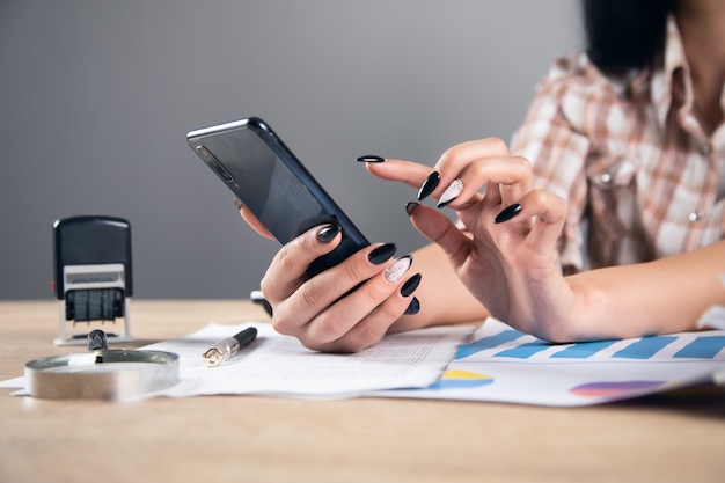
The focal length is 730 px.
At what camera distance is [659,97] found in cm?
127

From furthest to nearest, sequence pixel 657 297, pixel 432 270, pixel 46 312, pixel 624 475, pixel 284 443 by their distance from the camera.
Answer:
pixel 46 312 > pixel 432 270 > pixel 657 297 > pixel 284 443 > pixel 624 475

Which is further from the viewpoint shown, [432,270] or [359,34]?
[359,34]

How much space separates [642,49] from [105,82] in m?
1.71

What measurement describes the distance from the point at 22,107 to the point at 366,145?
1163 millimetres

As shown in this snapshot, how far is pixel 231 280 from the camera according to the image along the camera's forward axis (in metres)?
2.34

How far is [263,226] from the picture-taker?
2.69 ft

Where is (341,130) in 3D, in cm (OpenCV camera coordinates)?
(-7, -34, 226)

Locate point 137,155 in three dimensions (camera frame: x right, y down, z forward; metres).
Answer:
(-0.73, -0.28, 2.37)

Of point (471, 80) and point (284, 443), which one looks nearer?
point (284, 443)

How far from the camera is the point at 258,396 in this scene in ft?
1.76

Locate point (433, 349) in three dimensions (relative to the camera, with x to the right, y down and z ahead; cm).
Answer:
(7, 11, 72)

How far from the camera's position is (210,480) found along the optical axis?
1.19ft

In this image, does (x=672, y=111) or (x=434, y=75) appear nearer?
(x=672, y=111)

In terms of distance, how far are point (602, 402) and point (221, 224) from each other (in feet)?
6.42

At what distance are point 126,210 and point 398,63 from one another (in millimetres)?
998

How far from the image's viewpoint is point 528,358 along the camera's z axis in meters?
0.66

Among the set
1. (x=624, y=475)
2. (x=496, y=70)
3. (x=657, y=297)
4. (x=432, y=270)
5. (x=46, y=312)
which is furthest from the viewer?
(x=496, y=70)

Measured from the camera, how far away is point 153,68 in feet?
7.71

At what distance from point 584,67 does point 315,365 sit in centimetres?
100

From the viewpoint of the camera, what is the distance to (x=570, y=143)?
4.30 feet

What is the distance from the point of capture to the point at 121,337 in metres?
0.87

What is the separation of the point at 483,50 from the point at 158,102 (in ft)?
3.42
